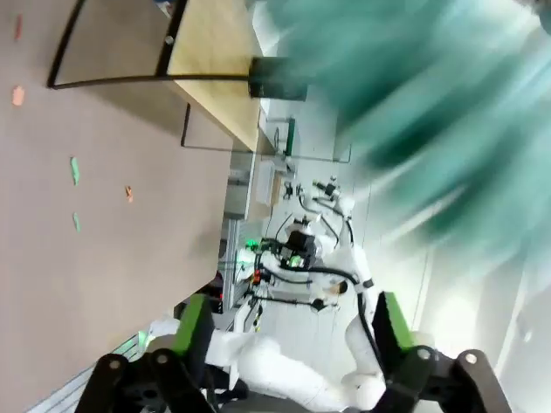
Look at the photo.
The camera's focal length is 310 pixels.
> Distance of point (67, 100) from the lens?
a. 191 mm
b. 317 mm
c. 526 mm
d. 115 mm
b. 317 mm
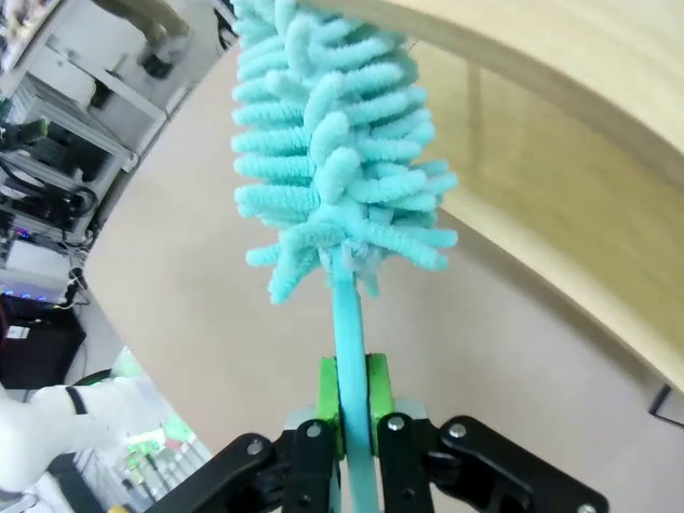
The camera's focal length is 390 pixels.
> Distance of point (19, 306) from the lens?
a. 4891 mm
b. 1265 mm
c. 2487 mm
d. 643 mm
b. 1265 mm
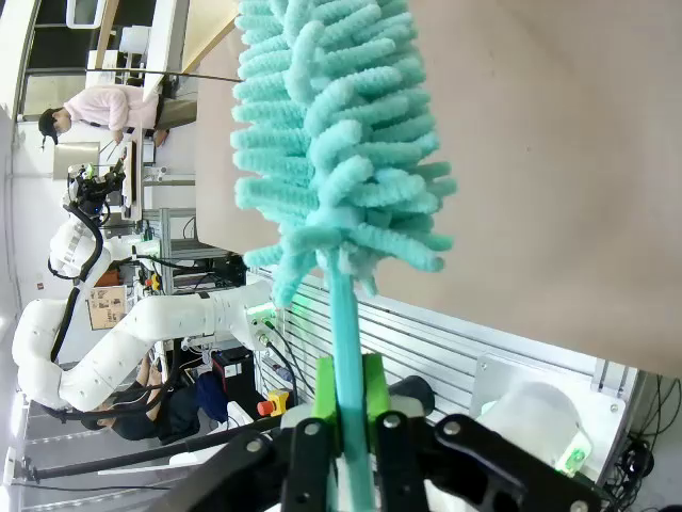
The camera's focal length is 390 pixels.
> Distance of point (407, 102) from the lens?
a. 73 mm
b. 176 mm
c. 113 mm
c. 113 mm
